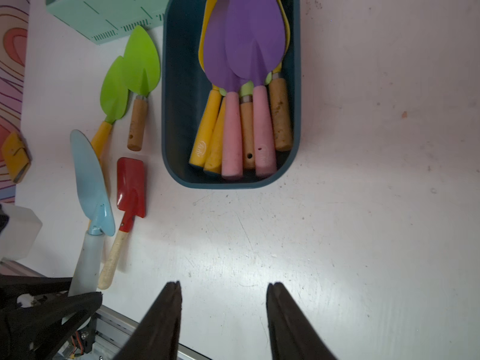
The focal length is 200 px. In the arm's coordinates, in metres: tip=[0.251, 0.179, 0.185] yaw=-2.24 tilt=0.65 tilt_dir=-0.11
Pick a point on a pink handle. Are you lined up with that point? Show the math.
Pink handle: at (264, 150)
Spot straight below the gripper: (280, 232)
Gap right in the image ≈ -0.012 m
Gap up in the image ≈ 0.093 m
Image right, in the arm's axes = (cos(yaw), sin(yaw)) = (cos(-2.24), sin(-2.24)) = (-0.620, -0.784)
Image up, in the arm's axes = (-sin(yaw), cos(yaw)) = (0.784, -0.620)
Move = gap right × image right + gap up × image up = -0.012 × (-0.620, -0.784) + 0.093 × (0.784, -0.620) = (0.080, -0.048) m
New position = tip + move = (0.251, 0.179) + (0.080, -0.048) = (0.331, 0.131) m
Distance to move = √(0.080² + (-0.048)²) = 0.093 m
Lined up (within 0.02 m)? 0.093 ≥ 0.02, so no
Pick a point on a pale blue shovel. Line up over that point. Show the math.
Pale blue shovel: at (92, 195)
Spot straight below the gripper: (280, 232)
Gap right in the image ≈ -0.167 m
Gap up in the image ≈ 0.042 m
Image right, in the arm's axes = (cos(yaw), sin(yaw)) = (cos(-2.24), sin(-2.24)) = (-0.620, -0.784)
Image up, in the arm's axes = (-sin(yaw), cos(yaw)) = (0.784, -0.620)
Move = gap right × image right + gap up × image up = -0.167 × (-0.620, -0.784) + 0.042 × (0.784, -0.620) = (0.136, 0.105) m
New position = tip + move = (0.251, 0.179) + (0.136, 0.105) = (0.387, 0.284) m
Distance to move = √(0.136² + 0.105²) = 0.172 m
Lined up before the move (within 0.02 m)? 0.172 ≥ 0.02, so no
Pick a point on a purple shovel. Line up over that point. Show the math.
Purple shovel: at (254, 20)
Spot straight below the gripper: (280, 232)
Gap right in the image ≈ -0.021 m
Gap up in the image ≈ 0.232 m
Image right, in the arm's axes = (cos(yaw), sin(yaw)) = (cos(-2.24), sin(-2.24)) = (-0.620, -0.784)
Image up, in the arm's axes = (-sin(yaw), cos(yaw)) = (0.784, -0.620)
Move = gap right × image right + gap up × image up = -0.021 × (-0.620, -0.784) + 0.232 × (0.784, -0.620) = (0.195, -0.127) m
New position = tip + move = (0.251, 0.179) + (0.195, -0.127) = (0.446, 0.052) m
Distance to move = √(0.195² + (-0.127)²) = 0.233 m
Lined up before the move (within 0.02 m)? 0.233 ≥ 0.02, so no
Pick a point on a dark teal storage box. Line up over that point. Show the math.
Dark teal storage box: at (186, 86)
Spot straight below the gripper: (280, 232)
Gap right in the image ≈ -0.127 m
Gap up in the image ≈ 0.189 m
Image right, in the arm's axes = (cos(yaw), sin(yaw)) = (cos(-2.24), sin(-2.24)) = (-0.620, -0.784)
Image up, in the arm's axes = (-sin(yaw), cos(yaw)) = (0.784, -0.620)
Move = gap right × image right + gap up × image up = -0.127 × (-0.620, -0.784) + 0.189 × (0.784, -0.620) = (0.227, -0.018) m
New position = tip + move = (0.251, 0.179) + (0.227, -0.018) = (0.478, 0.161) m
Distance to move = √(0.227² + (-0.018)²) = 0.228 m
Lined up before the move (within 0.02 m)? 0.228 ≥ 0.02, so no
